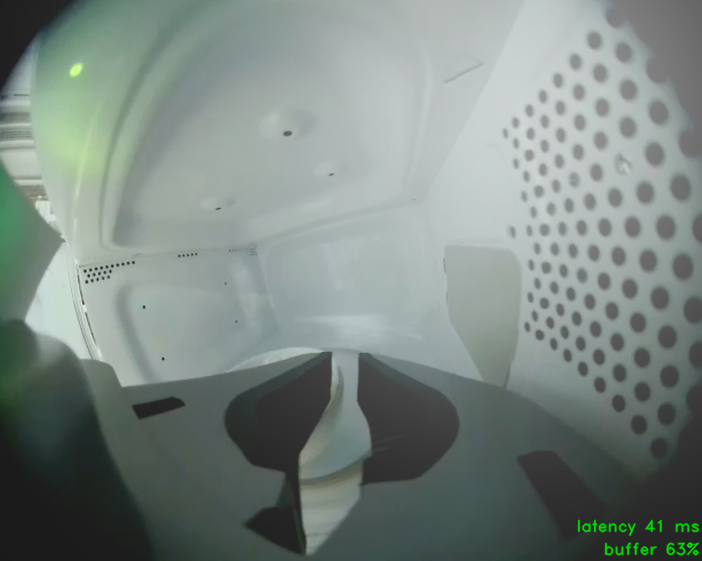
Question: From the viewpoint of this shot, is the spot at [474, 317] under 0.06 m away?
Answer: No

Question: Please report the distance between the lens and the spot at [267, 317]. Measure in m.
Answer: 0.293 m

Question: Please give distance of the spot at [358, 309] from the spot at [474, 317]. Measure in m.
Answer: 0.186 m

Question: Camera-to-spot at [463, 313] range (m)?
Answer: 0.114 m

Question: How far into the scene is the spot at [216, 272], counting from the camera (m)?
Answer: 0.216 m

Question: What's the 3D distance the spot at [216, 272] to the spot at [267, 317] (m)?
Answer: 0.121 m

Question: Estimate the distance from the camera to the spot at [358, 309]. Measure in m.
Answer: 0.268 m

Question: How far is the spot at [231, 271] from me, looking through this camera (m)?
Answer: 0.242 m

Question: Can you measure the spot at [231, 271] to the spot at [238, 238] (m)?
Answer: 0.060 m

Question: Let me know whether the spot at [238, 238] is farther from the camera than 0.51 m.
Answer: No

